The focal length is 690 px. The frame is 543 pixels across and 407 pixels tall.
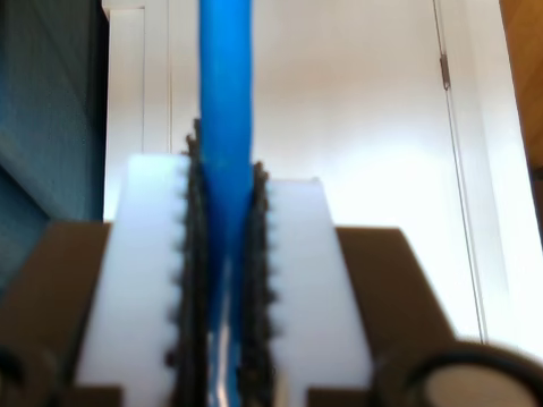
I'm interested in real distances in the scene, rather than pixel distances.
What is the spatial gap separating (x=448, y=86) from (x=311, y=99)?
0.372 meters

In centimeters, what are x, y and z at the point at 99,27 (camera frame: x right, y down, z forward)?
(-49.0, -50.0, 195.0)

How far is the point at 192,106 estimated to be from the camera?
6.268 ft

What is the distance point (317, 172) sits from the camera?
72.21 inches

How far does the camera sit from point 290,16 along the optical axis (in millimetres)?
1980

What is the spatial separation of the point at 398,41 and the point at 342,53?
0.159m

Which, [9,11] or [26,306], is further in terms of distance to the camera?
[9,11]

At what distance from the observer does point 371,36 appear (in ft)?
6.418

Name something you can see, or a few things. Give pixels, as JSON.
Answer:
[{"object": "cable", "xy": [226, 62]}]

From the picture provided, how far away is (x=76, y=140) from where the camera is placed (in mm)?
1614

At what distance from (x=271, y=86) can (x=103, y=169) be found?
52.1cm

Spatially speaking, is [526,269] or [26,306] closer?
[26,306]

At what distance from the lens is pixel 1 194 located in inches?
50.62

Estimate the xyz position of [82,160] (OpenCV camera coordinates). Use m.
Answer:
(-0.463, -0.105, 1.674)

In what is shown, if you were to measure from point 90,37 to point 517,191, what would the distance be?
1.183 m

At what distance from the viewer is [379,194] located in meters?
1.812

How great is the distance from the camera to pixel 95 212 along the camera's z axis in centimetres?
180.9
